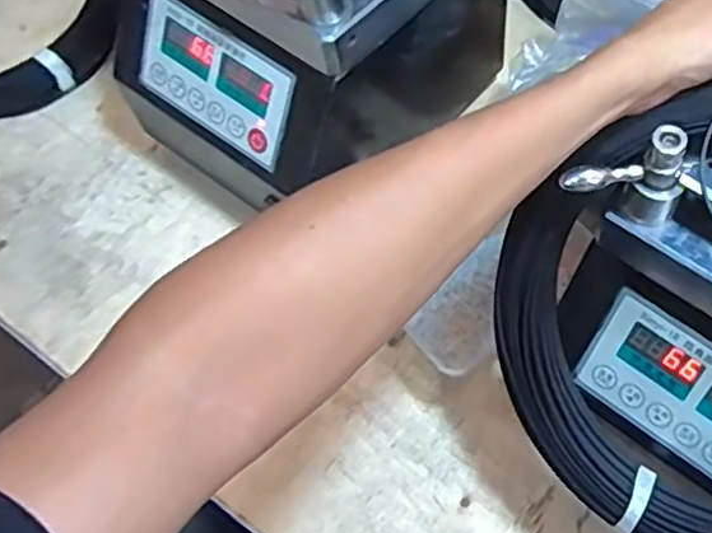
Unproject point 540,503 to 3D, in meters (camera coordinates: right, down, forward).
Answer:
(0.147, 0.187, 0.590)

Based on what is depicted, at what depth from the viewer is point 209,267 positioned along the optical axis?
12.23 inches

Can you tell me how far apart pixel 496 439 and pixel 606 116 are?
332 mm

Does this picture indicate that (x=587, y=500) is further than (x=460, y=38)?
No

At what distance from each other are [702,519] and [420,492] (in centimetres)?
22.8

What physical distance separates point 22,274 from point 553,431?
0.519m

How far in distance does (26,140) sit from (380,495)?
49.8 centimetres

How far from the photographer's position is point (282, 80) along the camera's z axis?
59.3 centimetres

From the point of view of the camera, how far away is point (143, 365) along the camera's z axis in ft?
0.937

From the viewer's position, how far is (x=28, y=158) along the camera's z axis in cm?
81.8

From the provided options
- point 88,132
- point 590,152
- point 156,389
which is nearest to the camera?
point 156,389

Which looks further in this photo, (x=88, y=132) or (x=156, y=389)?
(x=88, y=132)

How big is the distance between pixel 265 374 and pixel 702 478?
338mm

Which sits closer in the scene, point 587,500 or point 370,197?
point 370,197

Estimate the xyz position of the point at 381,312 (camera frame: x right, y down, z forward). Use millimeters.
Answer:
(13, 19, 329)

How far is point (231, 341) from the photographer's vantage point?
0.297 metres

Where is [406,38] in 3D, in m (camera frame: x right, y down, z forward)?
(0.051, -0.217, 0.720)

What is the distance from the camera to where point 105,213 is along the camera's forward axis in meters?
0.783

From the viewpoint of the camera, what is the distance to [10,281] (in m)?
0.773

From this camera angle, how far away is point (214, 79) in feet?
2.108

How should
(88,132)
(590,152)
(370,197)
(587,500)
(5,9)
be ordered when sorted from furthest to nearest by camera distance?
1. (5,9)
2. (88,132)
3. (587,500)
4. (590,152)
5. (370,197)

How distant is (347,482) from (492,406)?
0.129 meters

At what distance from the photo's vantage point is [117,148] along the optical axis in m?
0.809
